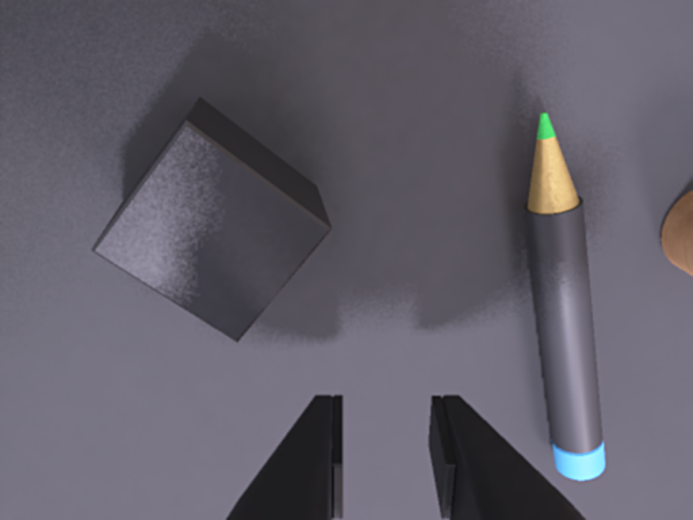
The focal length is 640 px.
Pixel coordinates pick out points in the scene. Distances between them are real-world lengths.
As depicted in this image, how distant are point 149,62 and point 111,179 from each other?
29 mm

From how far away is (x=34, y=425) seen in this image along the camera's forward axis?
17.5cm

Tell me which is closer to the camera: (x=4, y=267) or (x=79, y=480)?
(x=4, y=267)

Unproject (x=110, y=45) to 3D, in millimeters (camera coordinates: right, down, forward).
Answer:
(-52, -48, 143)

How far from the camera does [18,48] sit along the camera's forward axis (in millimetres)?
141

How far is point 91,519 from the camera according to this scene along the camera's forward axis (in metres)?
0.189

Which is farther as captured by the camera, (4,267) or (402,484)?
(402,484)

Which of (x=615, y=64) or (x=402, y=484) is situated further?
(x=402, y=484)

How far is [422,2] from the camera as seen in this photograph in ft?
0.487

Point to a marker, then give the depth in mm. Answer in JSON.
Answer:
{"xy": [563, 310], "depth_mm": 168}

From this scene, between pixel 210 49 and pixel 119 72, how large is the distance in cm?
2.1

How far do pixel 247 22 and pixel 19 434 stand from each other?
12.4 centimetres

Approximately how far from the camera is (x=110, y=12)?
0.461 feet

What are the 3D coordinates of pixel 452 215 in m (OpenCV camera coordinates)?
(0.028, -0.012, 0.169)

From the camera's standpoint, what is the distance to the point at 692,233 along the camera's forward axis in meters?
0.166

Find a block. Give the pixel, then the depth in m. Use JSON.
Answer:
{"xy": [215, 222], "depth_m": 0.125}

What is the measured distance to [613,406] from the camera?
20.0 cm

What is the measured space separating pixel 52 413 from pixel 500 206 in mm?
132

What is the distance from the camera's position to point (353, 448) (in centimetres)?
19.2
